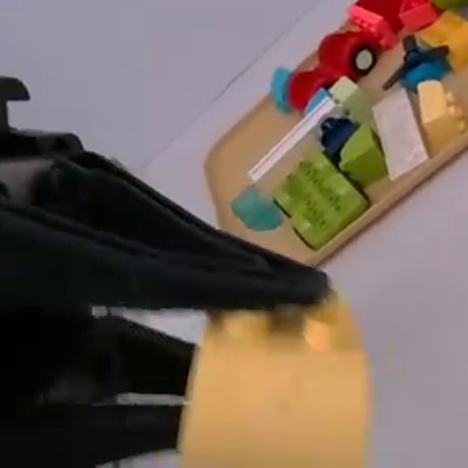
Input: Depth reading at the lime block?
Output: 19.5 inches.
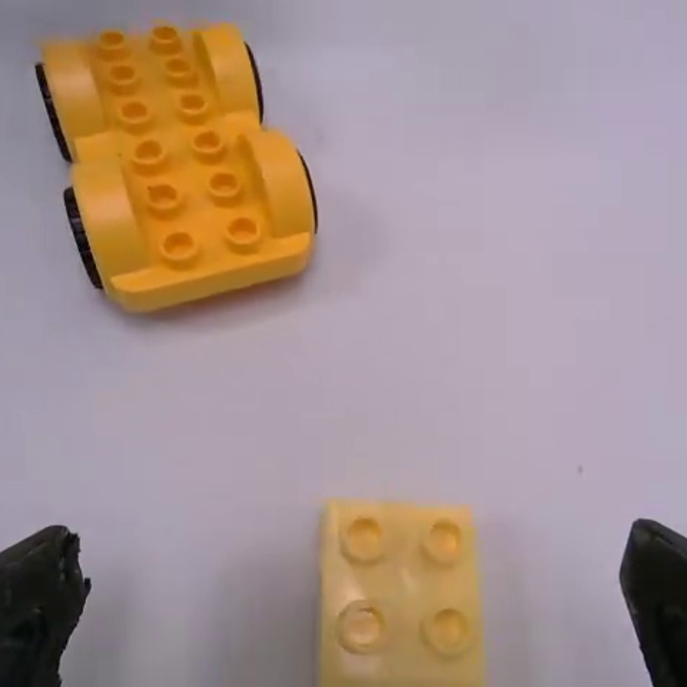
Input: Depth reading at the yellow wheeled chassis?
Output: 5.9 inches.
